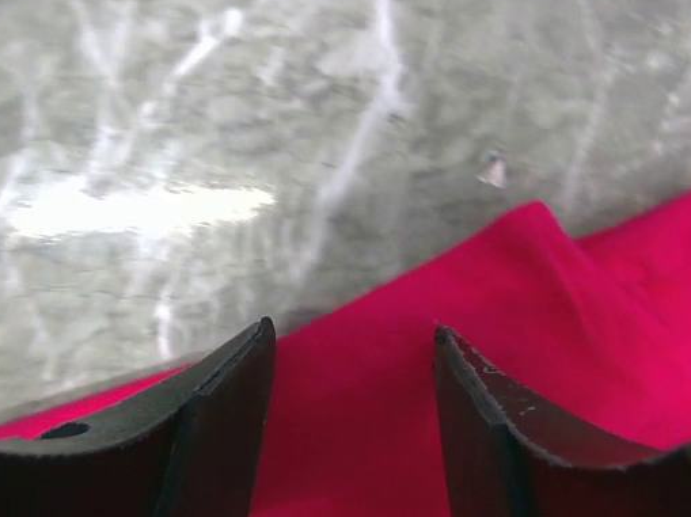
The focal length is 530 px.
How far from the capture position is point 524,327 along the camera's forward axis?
0.162 meters

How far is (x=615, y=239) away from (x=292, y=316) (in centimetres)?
10.6

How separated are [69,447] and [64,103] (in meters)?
0.127

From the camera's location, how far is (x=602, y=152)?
170mm

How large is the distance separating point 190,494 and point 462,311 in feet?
0.332

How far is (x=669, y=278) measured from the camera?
0.167 metres

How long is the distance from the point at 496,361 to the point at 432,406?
0.024m

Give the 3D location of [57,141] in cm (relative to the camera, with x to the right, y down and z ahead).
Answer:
(-8.4, -3.4, 15.9)

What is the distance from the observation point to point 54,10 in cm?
15.7

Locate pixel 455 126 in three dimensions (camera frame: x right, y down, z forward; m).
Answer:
(0.035, -0.041, 0.166)

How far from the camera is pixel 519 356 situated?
6.38 inches

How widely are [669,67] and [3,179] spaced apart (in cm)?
21.0

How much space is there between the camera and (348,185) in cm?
16.5

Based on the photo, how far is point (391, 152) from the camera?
166 millimetres

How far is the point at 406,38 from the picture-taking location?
16.4 centimetres

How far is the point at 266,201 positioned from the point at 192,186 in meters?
0.022

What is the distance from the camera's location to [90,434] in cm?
7.4

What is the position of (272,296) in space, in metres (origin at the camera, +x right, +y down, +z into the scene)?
(-0.022, 0.012, 0.166)
